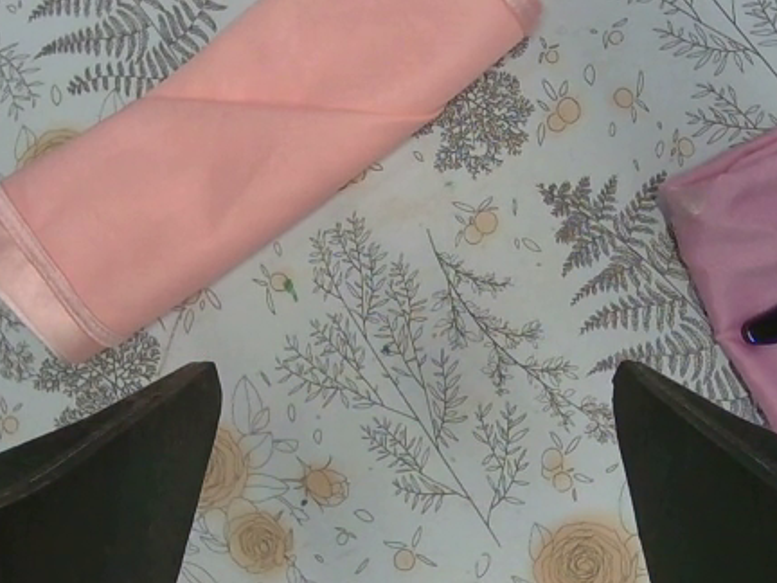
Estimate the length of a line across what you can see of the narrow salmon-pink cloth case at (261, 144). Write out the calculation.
Real span ~ 8.3 cm
Edges: (196, 58), (311, 209)
Span in the image = sqrt((311 - 196)**2 + (209 - 58)**2) = 190 px
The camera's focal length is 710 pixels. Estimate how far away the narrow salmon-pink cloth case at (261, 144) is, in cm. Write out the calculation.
Depth = focal length * real span / span in the image = 710 * 8.3 / 190 = 31.0 cm
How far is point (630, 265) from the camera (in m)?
0.301
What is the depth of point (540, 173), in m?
0.304
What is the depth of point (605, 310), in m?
0.301
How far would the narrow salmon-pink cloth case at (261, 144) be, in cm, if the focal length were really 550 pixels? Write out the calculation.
Depth = focal length * real span / span in the image = 550 * 8.3 / 190 = 24.0 cm
